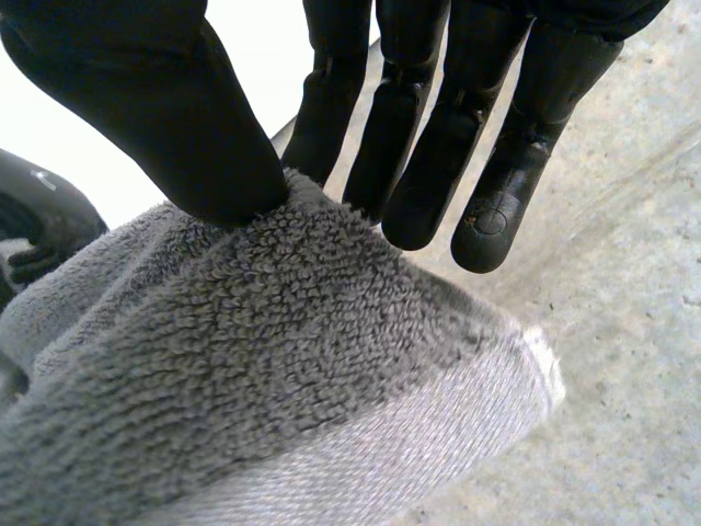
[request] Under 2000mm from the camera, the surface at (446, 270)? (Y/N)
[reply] Y
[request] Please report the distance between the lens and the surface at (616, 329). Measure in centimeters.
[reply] About 61.0cm
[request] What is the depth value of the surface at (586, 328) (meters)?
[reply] About 0.626m
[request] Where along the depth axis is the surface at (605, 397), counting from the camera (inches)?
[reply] About 23.4in
